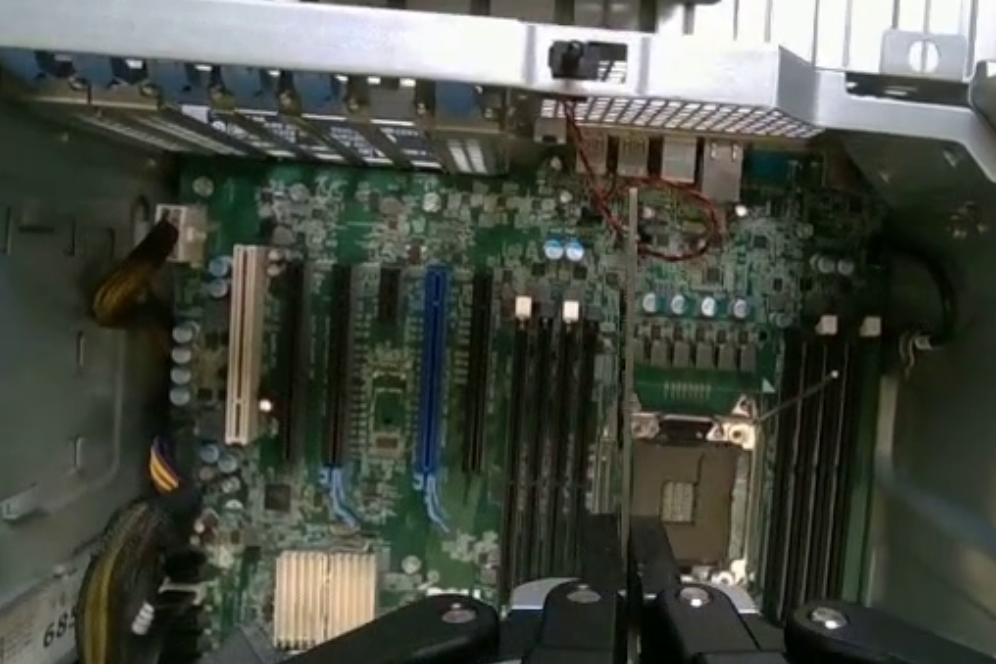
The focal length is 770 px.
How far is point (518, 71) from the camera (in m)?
0.194
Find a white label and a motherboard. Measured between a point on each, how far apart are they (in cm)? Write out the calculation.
White label: pixel (30, 639), depth ~ 26.5 cm
Motherboard: pixel (404, 347), depth ~ 34.6 cm
Gap across the image ~ 15.1 cm
Depth gap = 34.6 - 26.5 = 8.1 cm
Distance = sqrt(gap across the image**2 + depth gap**2) = sqrt(15.1**2 + 8.1**2) = 17.1 cm
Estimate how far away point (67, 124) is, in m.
0.263
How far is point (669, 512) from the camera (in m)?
0.356
